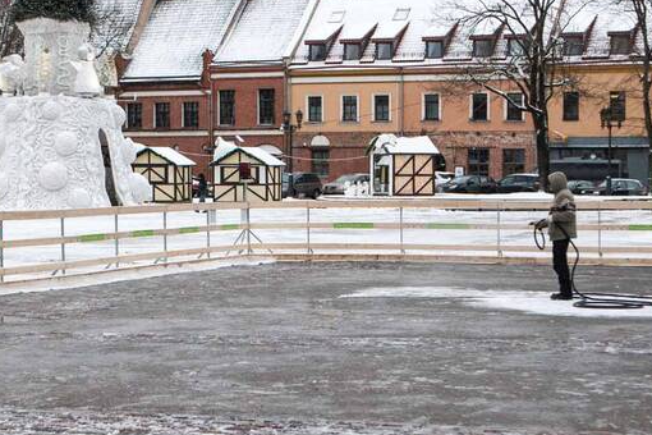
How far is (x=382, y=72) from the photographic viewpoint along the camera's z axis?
247 feet

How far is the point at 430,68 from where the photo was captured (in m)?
74.5

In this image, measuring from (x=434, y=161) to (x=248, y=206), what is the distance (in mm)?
28716

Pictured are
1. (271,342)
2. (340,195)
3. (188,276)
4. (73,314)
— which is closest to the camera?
(271,342)

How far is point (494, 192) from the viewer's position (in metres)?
69.4

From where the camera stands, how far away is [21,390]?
10.8 meters

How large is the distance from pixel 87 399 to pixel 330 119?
67023mm

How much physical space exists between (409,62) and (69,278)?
5480cm

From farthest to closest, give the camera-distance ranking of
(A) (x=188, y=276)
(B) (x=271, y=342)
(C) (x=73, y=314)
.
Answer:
(A) (x=188, y=276) > (C) (x=73, y=314) > (B) (x=271, y=342)

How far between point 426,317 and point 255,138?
204 feet

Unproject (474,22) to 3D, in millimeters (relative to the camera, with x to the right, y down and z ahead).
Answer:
(6185, -8117, 60093)

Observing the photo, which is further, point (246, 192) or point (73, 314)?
point (246, 192)

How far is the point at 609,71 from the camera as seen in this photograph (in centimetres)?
7143

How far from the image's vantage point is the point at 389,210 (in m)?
50.4

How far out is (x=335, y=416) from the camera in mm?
9567

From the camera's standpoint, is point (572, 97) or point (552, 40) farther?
point (572, 97)

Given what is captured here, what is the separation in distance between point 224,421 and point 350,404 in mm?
1102

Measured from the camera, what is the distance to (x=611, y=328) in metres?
15.5

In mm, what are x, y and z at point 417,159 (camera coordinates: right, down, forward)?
(3611, -2298, 56786)

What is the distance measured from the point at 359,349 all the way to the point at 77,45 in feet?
117

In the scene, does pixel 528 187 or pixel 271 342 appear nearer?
pixel 271 342

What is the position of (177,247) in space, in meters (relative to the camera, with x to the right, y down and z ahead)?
(-3.17, 0.64, 30.03)

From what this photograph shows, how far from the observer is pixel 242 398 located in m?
10.4
